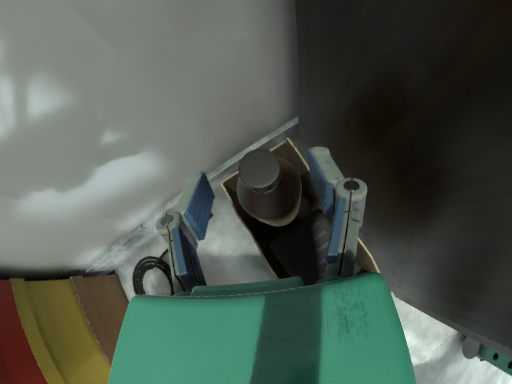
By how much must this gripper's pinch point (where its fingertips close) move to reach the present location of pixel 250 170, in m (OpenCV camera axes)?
(-0.006, -0.010, 0.032)

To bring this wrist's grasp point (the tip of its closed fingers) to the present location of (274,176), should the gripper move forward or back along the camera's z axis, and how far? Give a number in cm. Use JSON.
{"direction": "forward", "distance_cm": 2.8}

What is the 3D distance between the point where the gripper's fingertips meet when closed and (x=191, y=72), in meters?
0.107

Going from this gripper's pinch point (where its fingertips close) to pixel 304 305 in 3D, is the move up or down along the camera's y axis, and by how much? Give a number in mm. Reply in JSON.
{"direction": "down", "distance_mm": 30}

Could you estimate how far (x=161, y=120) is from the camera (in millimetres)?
167

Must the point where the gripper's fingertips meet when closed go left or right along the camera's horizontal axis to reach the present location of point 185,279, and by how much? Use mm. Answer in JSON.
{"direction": "left", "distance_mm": 29}

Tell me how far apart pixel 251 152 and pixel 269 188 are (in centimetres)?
3.2

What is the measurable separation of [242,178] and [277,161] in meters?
0.030

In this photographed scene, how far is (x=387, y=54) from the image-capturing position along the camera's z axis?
7.4 centimetres

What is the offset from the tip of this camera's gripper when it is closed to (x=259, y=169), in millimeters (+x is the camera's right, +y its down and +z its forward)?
(1, -11, 31)

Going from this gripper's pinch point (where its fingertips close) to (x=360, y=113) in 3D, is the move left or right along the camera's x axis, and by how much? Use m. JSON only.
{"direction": "right", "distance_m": 0.078}

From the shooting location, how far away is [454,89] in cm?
5.0

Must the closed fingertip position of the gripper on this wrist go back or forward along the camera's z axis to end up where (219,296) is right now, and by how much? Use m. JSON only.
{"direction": "back", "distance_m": 0.082}

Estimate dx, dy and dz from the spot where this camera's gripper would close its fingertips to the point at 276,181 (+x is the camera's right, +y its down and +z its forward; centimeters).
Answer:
(1.5, -0.2, 3.2)

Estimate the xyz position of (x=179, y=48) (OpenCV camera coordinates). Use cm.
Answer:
(-5.6, -10.4, 11.5)

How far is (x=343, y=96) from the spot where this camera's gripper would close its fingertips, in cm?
9.8

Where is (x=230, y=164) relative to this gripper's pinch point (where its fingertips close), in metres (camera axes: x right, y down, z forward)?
(-0.039, -0.035, 0.175)

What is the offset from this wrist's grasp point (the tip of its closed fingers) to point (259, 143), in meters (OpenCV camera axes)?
(0.004, -0.066, 0.174)

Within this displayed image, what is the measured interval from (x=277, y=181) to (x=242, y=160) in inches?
1.29

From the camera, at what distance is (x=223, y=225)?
1.218ft
